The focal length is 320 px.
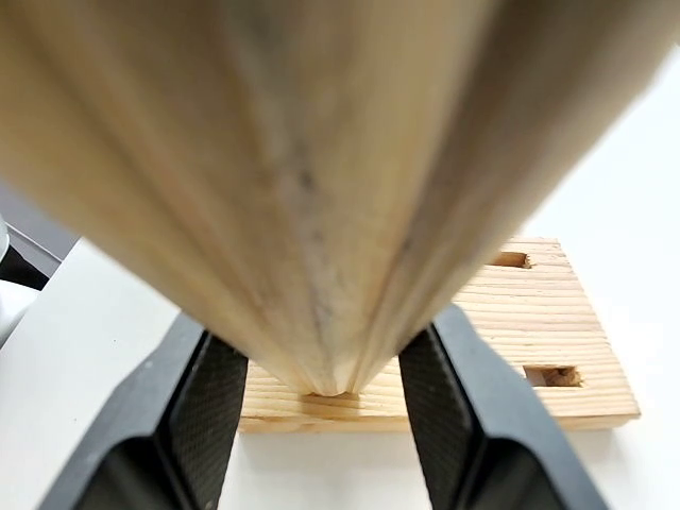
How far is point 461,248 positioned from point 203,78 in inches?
1.78

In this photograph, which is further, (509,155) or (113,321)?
(113,321)

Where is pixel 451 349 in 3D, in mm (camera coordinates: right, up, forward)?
(24, -15, 65)

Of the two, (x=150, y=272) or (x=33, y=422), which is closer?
(x=150, y=272)

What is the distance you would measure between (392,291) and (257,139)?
0.116ft

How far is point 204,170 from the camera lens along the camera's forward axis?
45mm

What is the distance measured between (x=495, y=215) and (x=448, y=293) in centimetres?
1.9

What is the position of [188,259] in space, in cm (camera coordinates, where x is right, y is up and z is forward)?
(-2.4, 0.2, 5.3)

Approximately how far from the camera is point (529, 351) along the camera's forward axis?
0.166 m

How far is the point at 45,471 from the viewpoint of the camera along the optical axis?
0.162 m

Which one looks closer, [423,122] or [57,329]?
[423,122]

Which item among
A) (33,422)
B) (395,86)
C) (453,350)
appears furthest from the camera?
(33,422)

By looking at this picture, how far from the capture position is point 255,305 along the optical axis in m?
0.062

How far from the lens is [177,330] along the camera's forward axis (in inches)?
2.75

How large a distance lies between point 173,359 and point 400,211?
0.169 feet

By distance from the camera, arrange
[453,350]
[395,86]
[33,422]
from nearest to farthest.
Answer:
[395,86] → [453,350] → [33,422]

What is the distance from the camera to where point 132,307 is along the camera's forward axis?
8.44 inches

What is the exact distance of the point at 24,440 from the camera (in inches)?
6.63

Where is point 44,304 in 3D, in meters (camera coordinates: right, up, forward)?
(-0.191, -0.021, 0.211)

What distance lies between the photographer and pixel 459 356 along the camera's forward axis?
2.52 inches

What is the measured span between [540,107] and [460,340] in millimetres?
43

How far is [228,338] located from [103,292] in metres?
0.198

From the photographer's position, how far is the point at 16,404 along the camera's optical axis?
17.7cm
